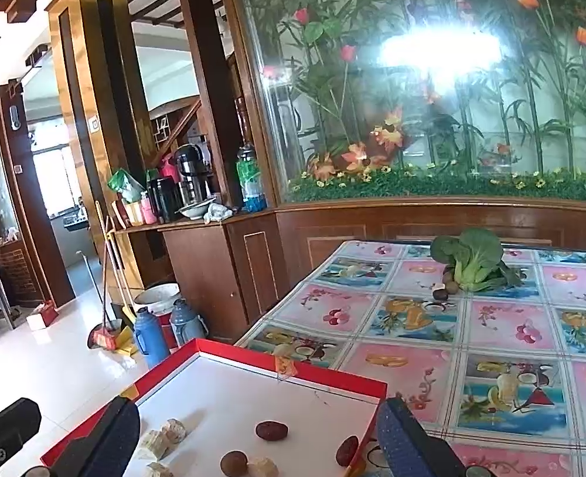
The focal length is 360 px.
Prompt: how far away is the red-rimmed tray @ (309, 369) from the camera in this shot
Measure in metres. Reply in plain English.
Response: Maybe 0.4 m.

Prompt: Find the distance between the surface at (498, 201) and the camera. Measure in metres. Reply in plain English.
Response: The surface at (498, 201) sits about 1.2 m away.

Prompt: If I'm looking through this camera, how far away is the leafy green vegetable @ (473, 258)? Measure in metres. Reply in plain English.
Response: Close to 0.5 m.

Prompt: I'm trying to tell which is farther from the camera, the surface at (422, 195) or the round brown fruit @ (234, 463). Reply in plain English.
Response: The surface at (422, 195).

